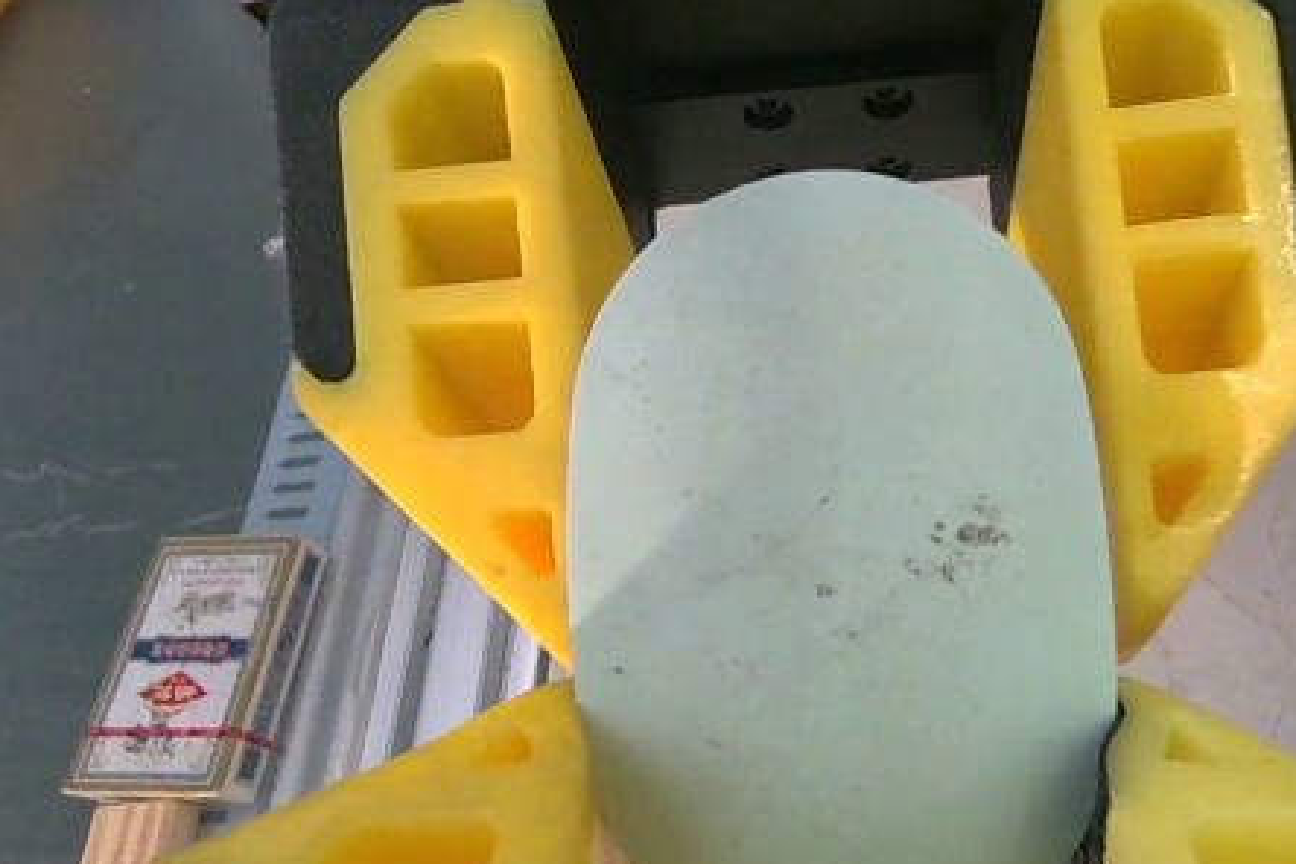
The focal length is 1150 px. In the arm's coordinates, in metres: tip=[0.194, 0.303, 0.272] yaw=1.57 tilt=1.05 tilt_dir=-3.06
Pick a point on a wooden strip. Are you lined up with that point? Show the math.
Wooden strip: at (132, 833)
Where the gripper would land, going straight down: (842, 760)
Error right in the image ~ -0.266 m
Error up in the image ~ 0.047 m (measured parallel to the ground, though from here the point appears below the landing spot)
Image right, in the arm's axes = (cos(yaw), sin(yaw)) = (cos(1.57), sin(1.57)) = (0.001, 1.000)
Image up, in the arm's axes = (-sin(yaw), cos(yaw)) = (-1.000, 0.001)
Move = error right * image right + error up * image up = -0.266 * (0.001, 1.000) + 0.047 * (-1.000, 0.001) = (-0.047, -0.266) m
Goal = tip + move = (0.194, 0.303) + (-0.047, -0.266) = (0.147, 0.037) m
Length of the move = sqrt((-0.047)**2 + (-0.266)**2) = 0.270 m
Lined up (within 0.02 m)? 0.270 >= 0.02, so no
